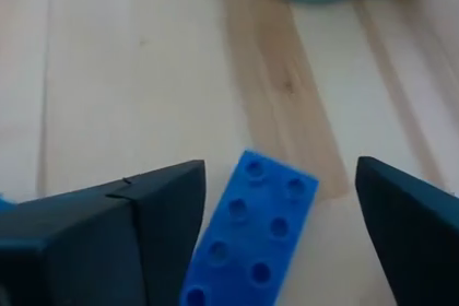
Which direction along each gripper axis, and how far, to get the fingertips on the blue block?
To get to the blue block: 0.9 centimetres to the left, 3.0 centimetres down and 1.1 centimetres forward.
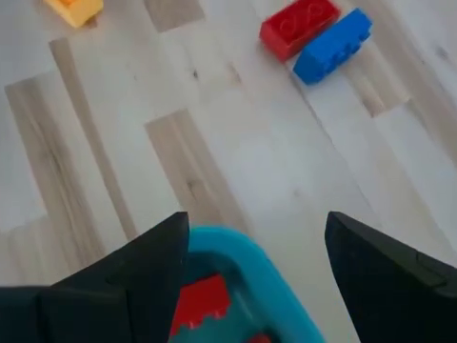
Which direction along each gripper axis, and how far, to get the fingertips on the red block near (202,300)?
To get to the red block near (202,300): 2.7 centimetres to the left, 8.2 centimetres down and 5.2 centimetres forward.
